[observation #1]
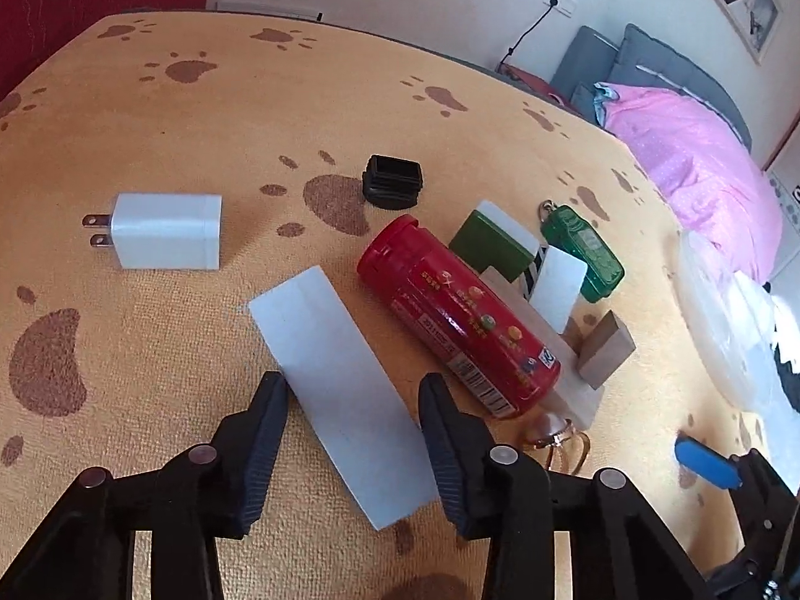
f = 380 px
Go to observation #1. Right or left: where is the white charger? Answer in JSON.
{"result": "left"}
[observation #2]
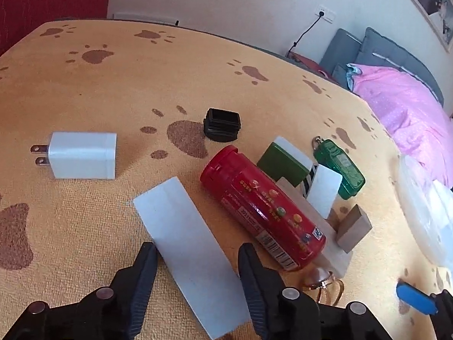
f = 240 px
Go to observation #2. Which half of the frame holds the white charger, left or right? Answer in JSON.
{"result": "left"}
